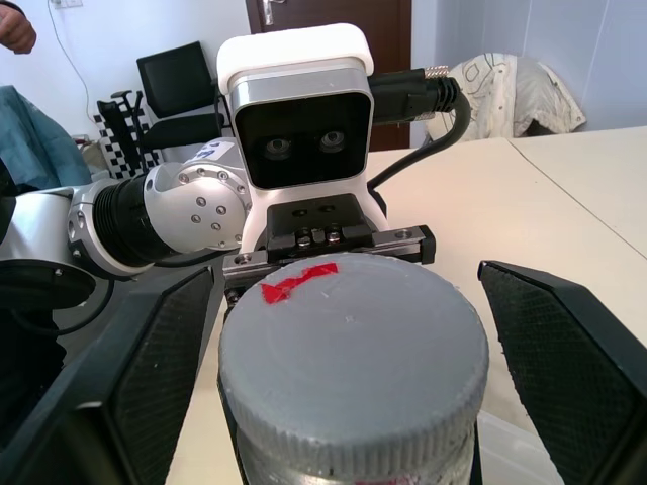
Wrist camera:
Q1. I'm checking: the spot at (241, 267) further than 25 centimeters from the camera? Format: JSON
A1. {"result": false}

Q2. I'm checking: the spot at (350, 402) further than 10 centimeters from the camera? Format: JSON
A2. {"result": false}

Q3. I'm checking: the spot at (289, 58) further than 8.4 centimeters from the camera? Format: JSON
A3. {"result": true}

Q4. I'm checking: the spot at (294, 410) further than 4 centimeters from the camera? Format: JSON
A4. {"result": true}

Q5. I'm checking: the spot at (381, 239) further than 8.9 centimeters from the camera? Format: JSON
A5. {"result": true}

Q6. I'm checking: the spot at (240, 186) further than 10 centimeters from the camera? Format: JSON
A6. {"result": true}

